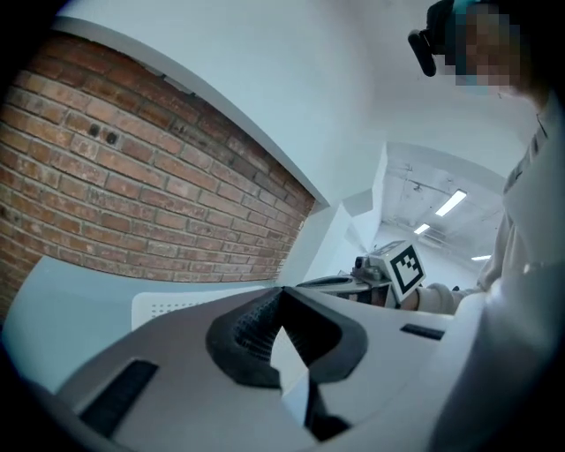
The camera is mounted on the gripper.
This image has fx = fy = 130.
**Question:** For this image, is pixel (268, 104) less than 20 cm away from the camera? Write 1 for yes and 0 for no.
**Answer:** 0

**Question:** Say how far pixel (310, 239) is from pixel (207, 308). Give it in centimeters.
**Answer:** About 90.1 cm.

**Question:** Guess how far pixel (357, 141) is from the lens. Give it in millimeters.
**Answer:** About 861 mm.

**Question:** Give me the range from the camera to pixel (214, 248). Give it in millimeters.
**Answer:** About 552 mm.

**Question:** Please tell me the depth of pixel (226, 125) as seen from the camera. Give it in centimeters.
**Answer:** About 40.4 cm.

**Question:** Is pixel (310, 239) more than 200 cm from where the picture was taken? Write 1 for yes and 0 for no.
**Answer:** 0

